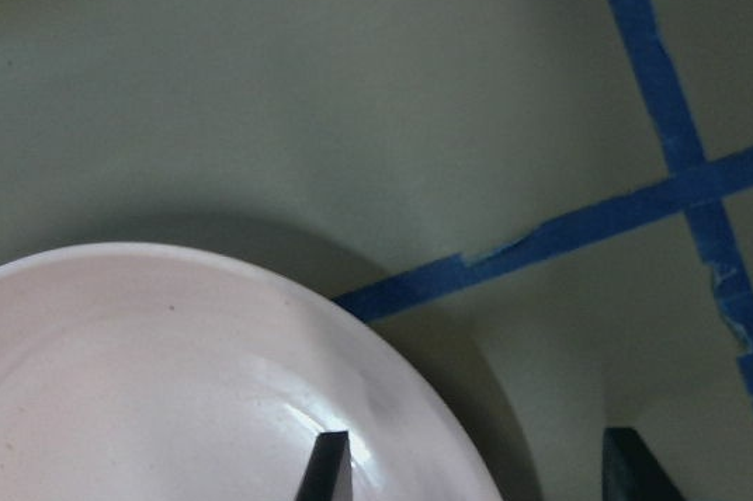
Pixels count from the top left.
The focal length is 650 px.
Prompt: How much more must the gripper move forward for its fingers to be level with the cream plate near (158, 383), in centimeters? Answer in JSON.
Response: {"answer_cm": 2.7}

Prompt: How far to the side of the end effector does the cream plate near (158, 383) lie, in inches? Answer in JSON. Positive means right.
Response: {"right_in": -3.5}

